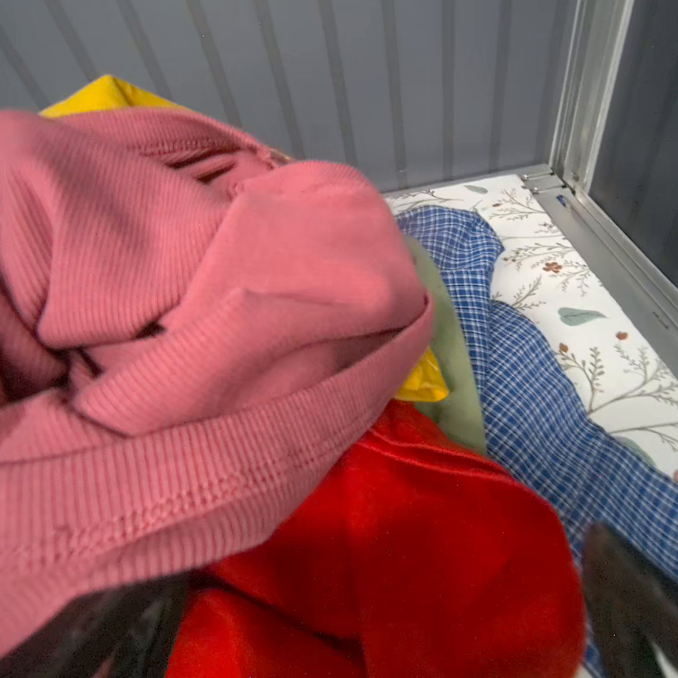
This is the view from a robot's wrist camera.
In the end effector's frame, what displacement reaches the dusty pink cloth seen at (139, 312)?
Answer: Left by 0.070 m; up by 0.037 m; forward by 0.041 m
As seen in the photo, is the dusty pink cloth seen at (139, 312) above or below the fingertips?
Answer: Above
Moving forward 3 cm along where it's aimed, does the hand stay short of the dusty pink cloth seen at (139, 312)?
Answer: Yes
